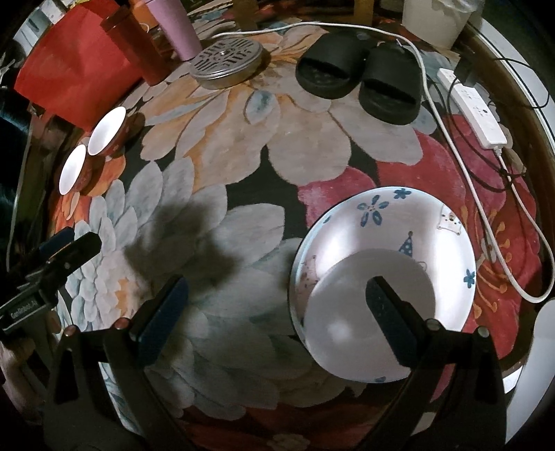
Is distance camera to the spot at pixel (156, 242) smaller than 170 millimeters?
No.

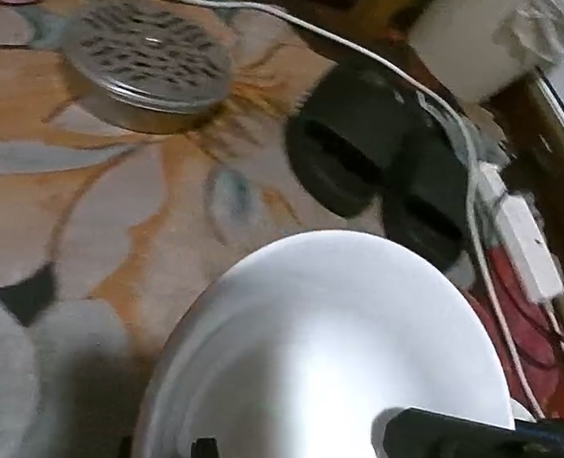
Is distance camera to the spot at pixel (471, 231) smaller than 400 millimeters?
No.

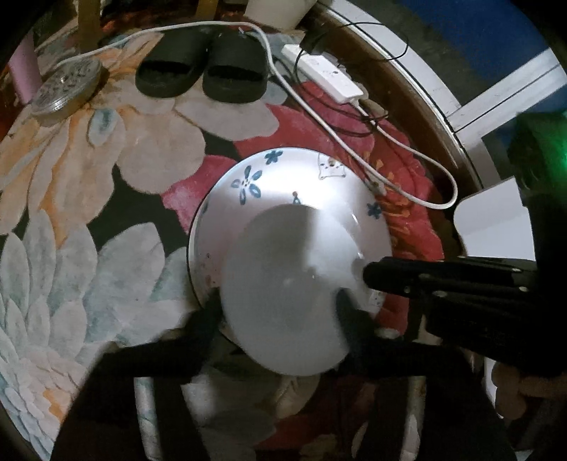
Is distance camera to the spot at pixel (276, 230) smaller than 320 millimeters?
Yes.

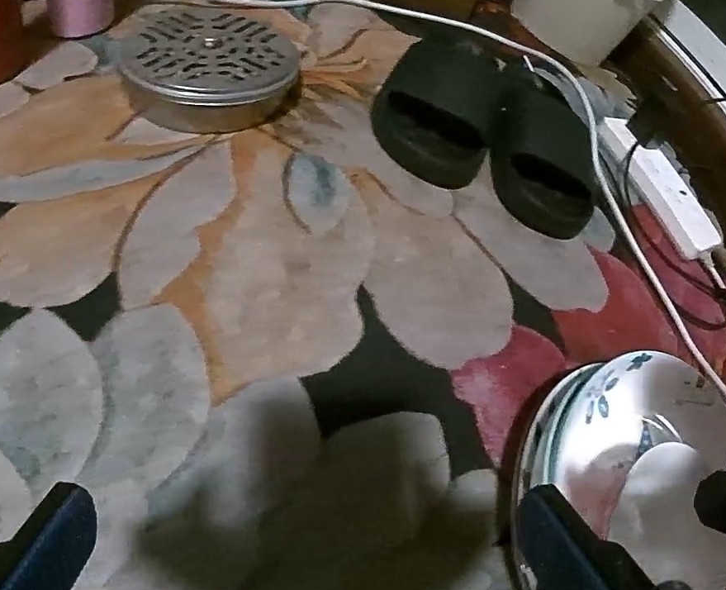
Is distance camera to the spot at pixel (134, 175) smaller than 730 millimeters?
Yes.

